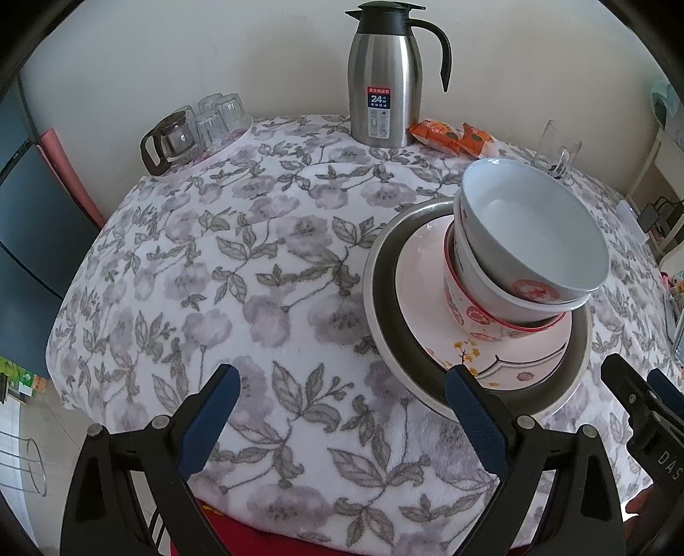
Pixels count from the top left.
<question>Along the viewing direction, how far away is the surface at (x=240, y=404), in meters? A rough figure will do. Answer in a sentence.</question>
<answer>Relative to the camera, the surface at (x=240, y=404) sits at a depth of 0.22 m.</answer>
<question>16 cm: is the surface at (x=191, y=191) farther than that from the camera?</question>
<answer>yes</answer>
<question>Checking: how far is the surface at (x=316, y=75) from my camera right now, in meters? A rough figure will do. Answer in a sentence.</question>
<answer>The depth of the surface at (x=316, y=75) is 0.43 m.</answer>
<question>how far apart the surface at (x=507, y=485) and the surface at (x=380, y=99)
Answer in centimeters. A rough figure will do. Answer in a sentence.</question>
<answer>The vector from the surface at (x=507, y=485) to the surface at (x=380, y=99) has a length of 45 cm.</answer>
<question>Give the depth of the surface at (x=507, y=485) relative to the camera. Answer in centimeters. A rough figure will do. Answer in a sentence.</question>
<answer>Measured from the camera, the surface at (x=507, y=485) is 4 cm away.</answer>
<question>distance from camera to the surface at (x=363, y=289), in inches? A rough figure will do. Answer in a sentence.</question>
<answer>The surface at (x=363, y=289) is at a depth of 8 in.</answer>
